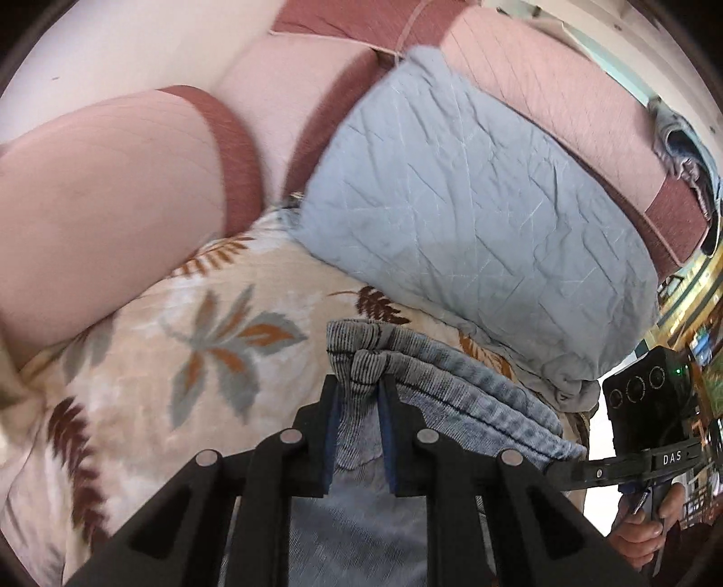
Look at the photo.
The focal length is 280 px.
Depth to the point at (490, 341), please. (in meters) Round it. 0.39 meters
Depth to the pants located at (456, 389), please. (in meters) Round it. 0.13 meters
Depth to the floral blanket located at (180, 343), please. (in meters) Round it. 0.24 meters
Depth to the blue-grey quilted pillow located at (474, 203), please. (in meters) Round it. 0.33 meters
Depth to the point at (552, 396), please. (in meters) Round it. 0.35 meters
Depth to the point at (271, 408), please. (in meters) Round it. 0.23 meters
